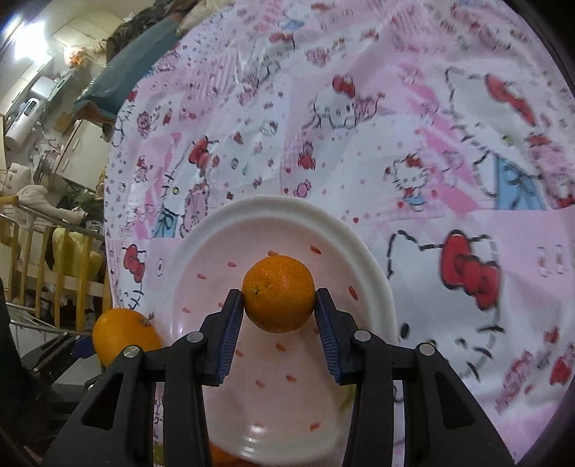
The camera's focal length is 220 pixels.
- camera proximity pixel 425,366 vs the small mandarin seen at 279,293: Pixel 425,366
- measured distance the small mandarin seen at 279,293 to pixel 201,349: 0.049 m
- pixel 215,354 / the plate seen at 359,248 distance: 0.089 m
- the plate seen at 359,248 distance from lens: 0.116 m
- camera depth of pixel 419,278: 0.103 m
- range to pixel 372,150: 0.137 m
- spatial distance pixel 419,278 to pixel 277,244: 0.099 m
